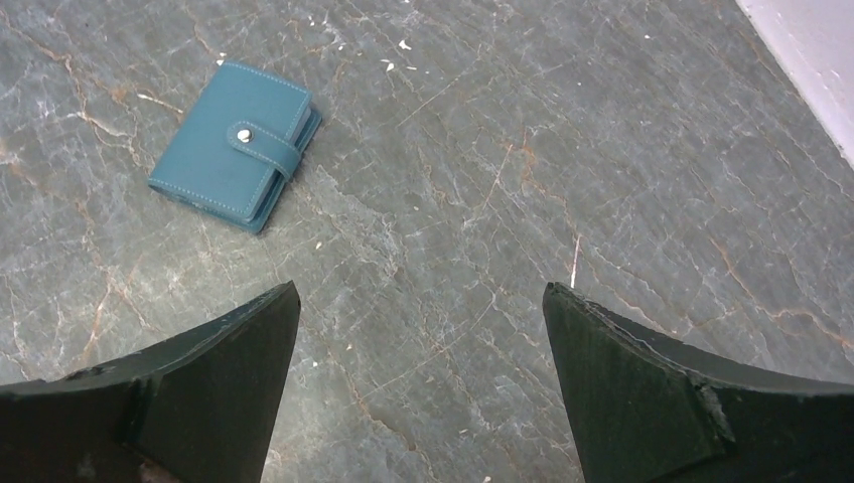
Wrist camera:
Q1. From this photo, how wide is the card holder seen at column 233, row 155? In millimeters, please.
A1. The card holder seen at column 233, row 155: about 79 millimeters.

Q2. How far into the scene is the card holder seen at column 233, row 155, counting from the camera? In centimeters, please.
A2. The camera is 28.5 centimeters from the card holder seen at column 233, row 155.

